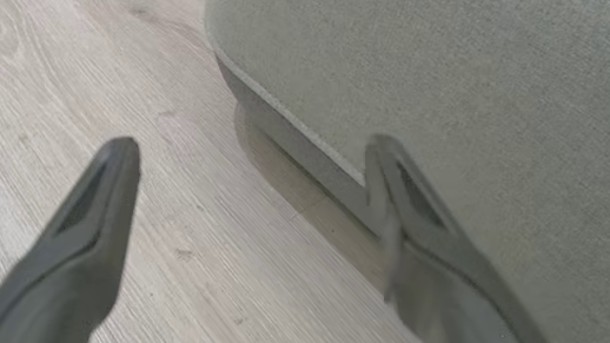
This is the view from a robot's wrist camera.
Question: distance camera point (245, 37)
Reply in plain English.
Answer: Point (245, 37) lies at roughly 0.462 meters from the camera.

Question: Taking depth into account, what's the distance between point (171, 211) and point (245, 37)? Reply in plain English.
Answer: The 3D distance between point (171, 211) and point (245, 37) comes to 0.179 meters.

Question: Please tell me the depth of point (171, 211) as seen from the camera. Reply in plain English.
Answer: The distance from the camera to point (171, 211) is 0.533 meters.

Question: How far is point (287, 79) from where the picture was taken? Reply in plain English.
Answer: Relative to the camera, point (287, 79) sits at a depth of 0.447 meters.

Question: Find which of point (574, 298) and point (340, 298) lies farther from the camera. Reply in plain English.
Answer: Of point (574, 298) and point (340, 298), the one farther from the camera is point (340, 298).

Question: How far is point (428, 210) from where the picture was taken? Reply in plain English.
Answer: The distance from the camera to point (428, 210) is 0.094 meters.

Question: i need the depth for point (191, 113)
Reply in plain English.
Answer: The distance between the lens and point (191, 113) is 0.612 meters.

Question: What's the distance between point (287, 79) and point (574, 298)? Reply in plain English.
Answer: Measured in 3D, the distance from point (287, 79) to point (574, 298) is 0.241 meters.

